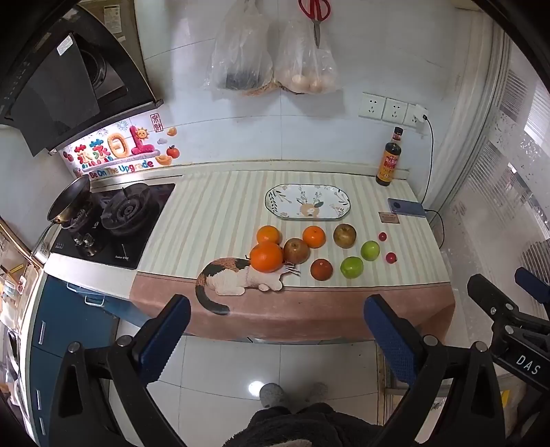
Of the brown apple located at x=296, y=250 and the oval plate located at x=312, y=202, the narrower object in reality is the brown apple.
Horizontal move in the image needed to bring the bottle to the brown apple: left.
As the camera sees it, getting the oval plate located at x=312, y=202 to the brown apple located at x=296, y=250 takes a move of 2.6 inches to the left, 5.7 inches down and 6.3 inches back.
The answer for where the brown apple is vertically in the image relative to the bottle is down.
